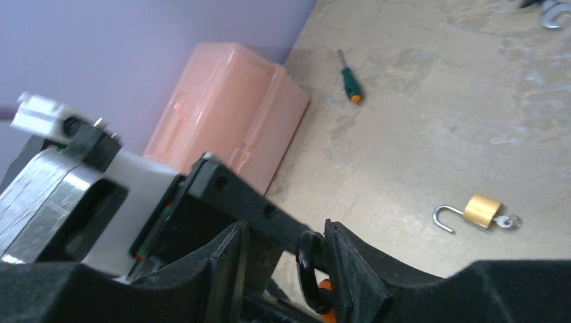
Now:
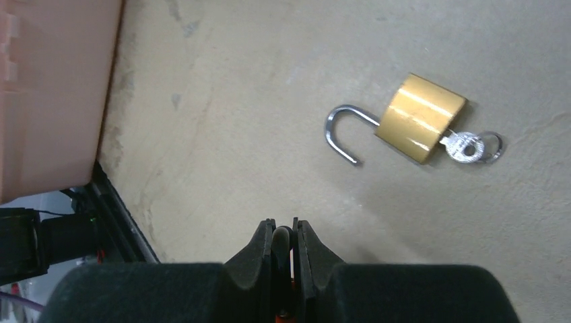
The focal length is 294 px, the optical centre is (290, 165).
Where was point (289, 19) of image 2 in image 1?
[408, 166]
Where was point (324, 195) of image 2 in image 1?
[434, 250]
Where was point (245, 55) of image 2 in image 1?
[380, 181]
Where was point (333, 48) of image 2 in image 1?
[434, 181]
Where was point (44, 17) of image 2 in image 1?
[257, 154]
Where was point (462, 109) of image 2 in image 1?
[500, 207]
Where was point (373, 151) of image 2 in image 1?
[460, 226]
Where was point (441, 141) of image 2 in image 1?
[493, 219]
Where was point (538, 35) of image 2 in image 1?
[524, 181]
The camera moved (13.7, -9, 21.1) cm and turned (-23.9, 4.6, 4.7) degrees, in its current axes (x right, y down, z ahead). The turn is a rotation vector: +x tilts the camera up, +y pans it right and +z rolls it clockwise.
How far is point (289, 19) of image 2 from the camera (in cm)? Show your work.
In image 1: (408, 166)
Lens distortion: small
Without the rotation = (408, 166) rotated by (23.9, -4.6, -4.7) degrees = (385, 28)
Shift in x = 385 - 289 = 96 px
Pixels from centre = 385 - 290 = 95 px
Depth = (focal length * move right - pixels from centre * move ahead) / shift = (294 * 13.7 - 95 * 21.1) / 96 = (4027.8 - 2004.5) / 96 = 2023.3 / 96 = 21.1 cm
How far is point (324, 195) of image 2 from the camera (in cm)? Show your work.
In image 1: (434, 250)
Lens distortion: small
Without the rotation = (434, 250) rotated by (23.9, -4.6, -4.7) degrees = (404, 114)
Shift in y = 114 - 195 = -81 px
Pixels from centre = 114 - 165 = -51 px
Depth = (focal length * move down - pixels from centre * move ahead) / shift = (294 * (-9) - (-51) * 21.1) / (-81) = (-2646 - (-1076.1)) / (-81) = -1569.9 / (-81) = 19.4 cm
